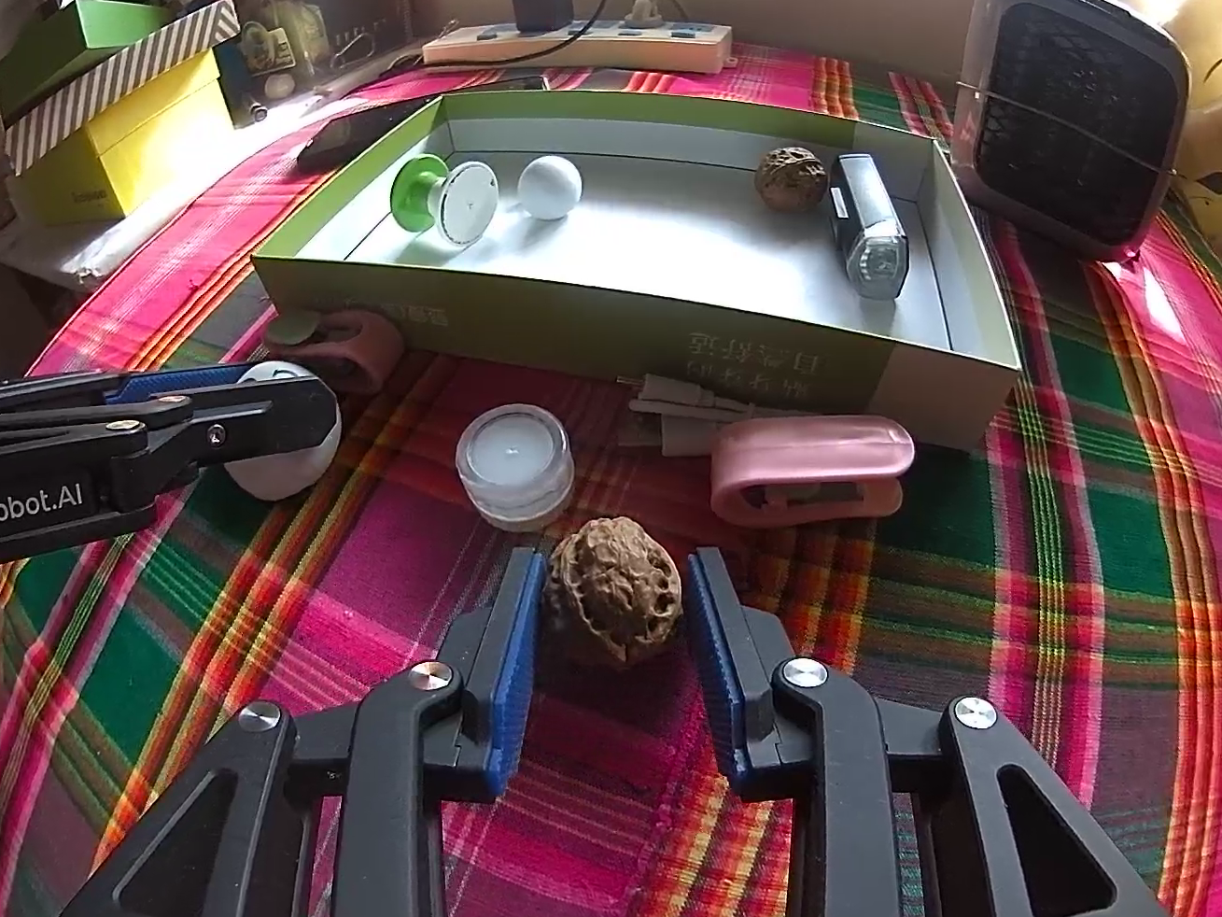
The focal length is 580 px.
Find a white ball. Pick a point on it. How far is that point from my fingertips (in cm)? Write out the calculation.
Where the fingertips would meet: at (613, 579), depth ≈ 12.9 cm
White ball: at (548, 192), depth ≈ 21.0 cm
Ahead = object depth − fingertip depth = 21.0 − 12.9 = 8.1 cm
Right of the fingertips ≈ -2.5 cm
Down from the fingertips ≈ -12.5 cm
Total distance = √(ahead² + right² + down²) = √(8.1² + (-2.5)² + (-12.5)²) = 15.1 cm
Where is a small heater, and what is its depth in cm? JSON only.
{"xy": [1057, 117], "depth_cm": 16.8}
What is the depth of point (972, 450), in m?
0.143
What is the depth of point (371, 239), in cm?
22.4
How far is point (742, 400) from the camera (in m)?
0.152
